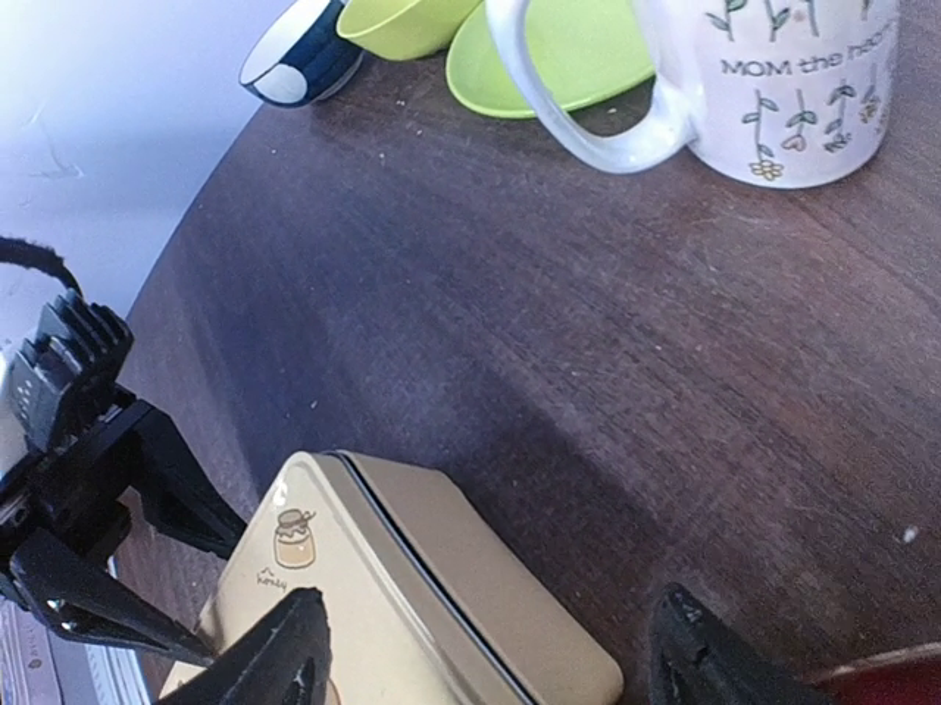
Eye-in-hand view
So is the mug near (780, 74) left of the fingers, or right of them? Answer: right
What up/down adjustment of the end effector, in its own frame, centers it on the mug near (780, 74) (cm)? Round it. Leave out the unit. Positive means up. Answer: 11
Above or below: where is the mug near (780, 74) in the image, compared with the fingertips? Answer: above
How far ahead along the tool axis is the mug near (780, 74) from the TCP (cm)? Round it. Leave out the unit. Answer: 6
